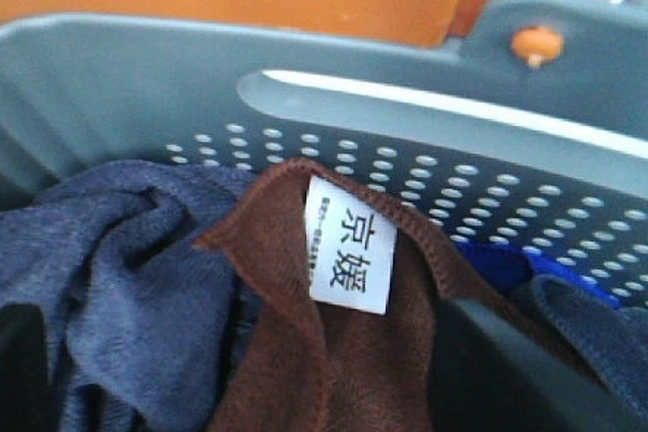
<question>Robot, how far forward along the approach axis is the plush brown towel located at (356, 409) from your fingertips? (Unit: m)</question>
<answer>Approximately 0.061m</answer>
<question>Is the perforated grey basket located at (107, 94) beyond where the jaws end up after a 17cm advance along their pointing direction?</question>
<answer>No</answer>
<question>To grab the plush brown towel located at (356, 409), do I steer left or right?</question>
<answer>Right</answer>
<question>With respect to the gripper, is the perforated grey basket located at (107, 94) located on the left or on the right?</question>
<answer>Left</answer>
